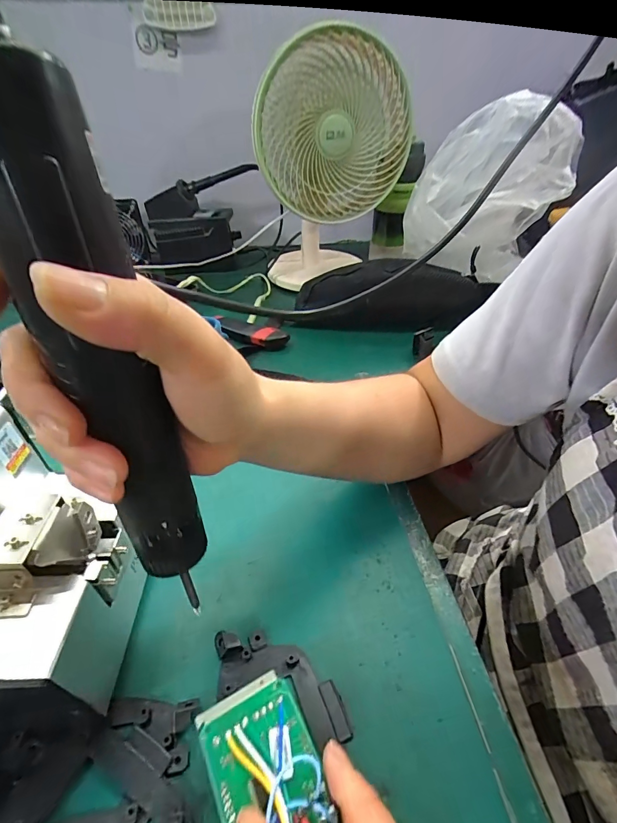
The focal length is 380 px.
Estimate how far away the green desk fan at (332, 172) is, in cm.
62.1
